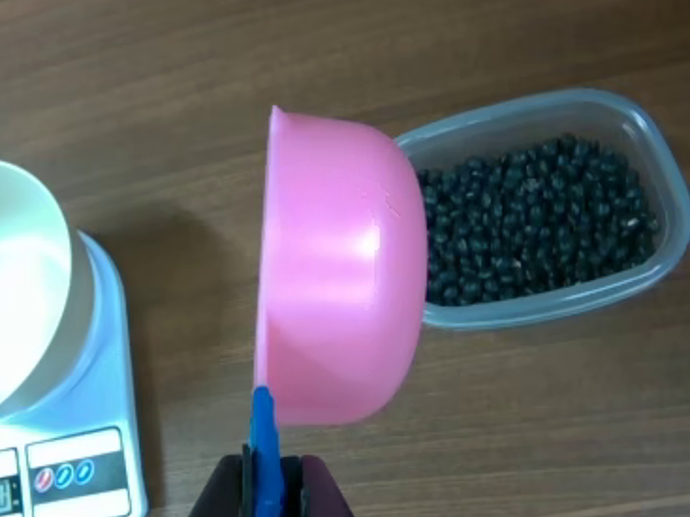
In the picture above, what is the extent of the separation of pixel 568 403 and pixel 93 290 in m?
0.293

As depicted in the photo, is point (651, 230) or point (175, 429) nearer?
point (651, 230)

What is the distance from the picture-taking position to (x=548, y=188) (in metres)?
0.364

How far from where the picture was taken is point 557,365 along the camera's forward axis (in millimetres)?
378

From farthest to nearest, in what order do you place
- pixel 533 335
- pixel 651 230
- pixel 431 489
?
pixel 533 335 > pixel 431 489 > pixel 651 230

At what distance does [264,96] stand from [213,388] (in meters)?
0.222

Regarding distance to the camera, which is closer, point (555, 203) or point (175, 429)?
point (555, 203)

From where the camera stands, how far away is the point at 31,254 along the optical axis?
1.293 ft

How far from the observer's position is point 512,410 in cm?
37.2

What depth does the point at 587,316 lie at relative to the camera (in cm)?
38.5

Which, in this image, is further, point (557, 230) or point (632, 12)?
point (632, 12)

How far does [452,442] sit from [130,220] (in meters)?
0.272

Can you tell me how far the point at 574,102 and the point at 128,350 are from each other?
31.1 cm

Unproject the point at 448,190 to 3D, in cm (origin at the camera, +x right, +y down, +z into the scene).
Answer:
(5.9, -3.9, 36.5)

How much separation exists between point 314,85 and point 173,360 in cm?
22.8

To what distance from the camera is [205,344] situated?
15.94 inches

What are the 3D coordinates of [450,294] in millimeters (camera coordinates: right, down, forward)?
(57, 20, 344)

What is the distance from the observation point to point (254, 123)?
1.502 feet

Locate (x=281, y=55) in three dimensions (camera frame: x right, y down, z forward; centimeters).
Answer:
(-5.1, -15.9, 47.6)

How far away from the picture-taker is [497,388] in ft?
1.237

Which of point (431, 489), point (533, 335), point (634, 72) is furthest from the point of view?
point (634, 72)

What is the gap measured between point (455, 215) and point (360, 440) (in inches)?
5.80

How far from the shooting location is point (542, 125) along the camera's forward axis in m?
0.365
